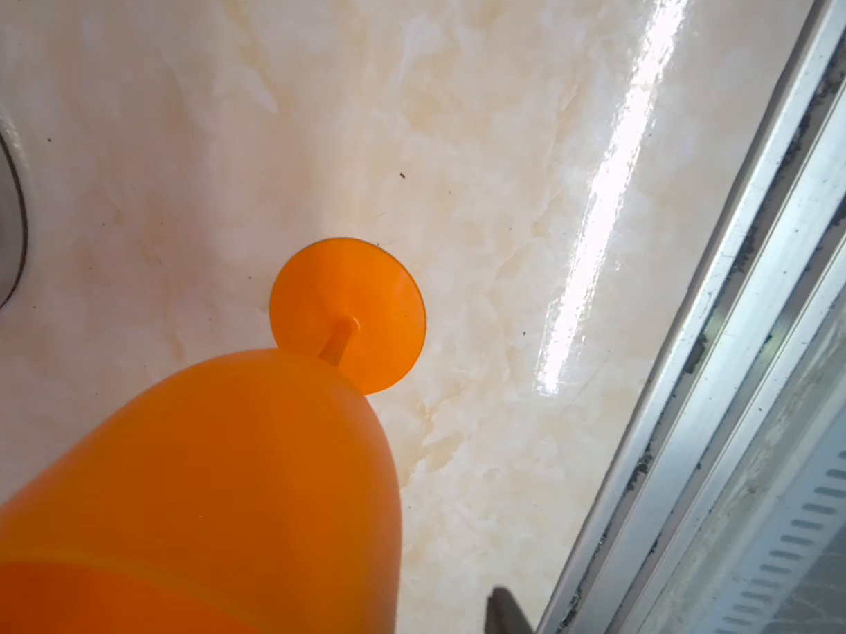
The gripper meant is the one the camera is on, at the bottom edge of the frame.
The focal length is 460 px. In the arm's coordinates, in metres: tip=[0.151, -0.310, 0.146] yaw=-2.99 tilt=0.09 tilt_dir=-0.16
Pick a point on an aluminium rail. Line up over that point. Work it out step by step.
Aluminium rail: at (811, 310)
Where the gripper would land: (434, 330)
Offset right in the image ≈ 0.167 m
Offset up in the image ≈ 0.013 m
Image right, in the arm's axes = (cos(yaw), sin(yaw)) = (cos(-2.99), sin(-2.99)) = (-0.989, -0.151)
Image up, in the arm's axes = (-sin(yaw), cos(yaw)) = (0.151, -0.989)
Move = offset right × image right + offset up × image up = 0.167 × (-0.989, -0.151) + 0.013 × (0.151, -0.989) = (-0.163, -0.038) m
New position = tip + move = (0.151, -0.310) + (-0.163, -0.038) = (-0.012, -0.348) m
Distance to move = √((-0.163)² + (-0.038)²) = 0.167 m
Already lined up (within 0.02 m)? 0.167 ≥ 0.02, so no
